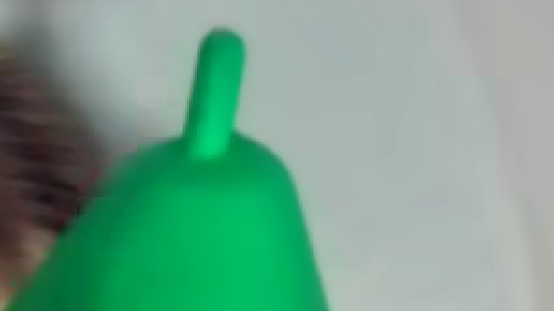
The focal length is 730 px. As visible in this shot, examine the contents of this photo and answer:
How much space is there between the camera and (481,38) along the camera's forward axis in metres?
0.41

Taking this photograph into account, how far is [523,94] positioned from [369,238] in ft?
0.43

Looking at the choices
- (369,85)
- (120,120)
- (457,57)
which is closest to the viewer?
(120,120)

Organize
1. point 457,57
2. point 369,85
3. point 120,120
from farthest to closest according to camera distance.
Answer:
point 457,57 → point 369,85 → point 120,120

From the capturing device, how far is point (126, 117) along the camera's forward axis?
313 millimetres

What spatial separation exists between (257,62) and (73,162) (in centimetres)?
10.2

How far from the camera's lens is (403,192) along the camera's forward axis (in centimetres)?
39.3

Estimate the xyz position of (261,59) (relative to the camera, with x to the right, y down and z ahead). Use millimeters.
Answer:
(-7, -46, 347)

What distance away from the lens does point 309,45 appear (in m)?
0.36

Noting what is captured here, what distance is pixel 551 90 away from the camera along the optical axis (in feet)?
1.31

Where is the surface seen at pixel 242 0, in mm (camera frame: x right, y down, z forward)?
(-16, -73, 342)

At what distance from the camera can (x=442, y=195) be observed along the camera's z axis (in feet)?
1.34

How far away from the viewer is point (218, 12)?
1.100 ft

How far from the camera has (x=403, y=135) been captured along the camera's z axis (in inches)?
15.43

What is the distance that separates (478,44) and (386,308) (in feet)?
0.53

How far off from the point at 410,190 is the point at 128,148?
6.40 inches

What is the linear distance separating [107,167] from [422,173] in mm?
179

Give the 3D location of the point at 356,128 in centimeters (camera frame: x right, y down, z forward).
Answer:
(4.1, -1.4, 37.6)

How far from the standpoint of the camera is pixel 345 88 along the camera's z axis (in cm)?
37.3

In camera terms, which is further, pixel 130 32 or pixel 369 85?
pixel 369 85

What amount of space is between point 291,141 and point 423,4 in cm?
11.8

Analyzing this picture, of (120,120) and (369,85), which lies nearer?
(120,120)

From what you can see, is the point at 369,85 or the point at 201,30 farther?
the point at 369,85
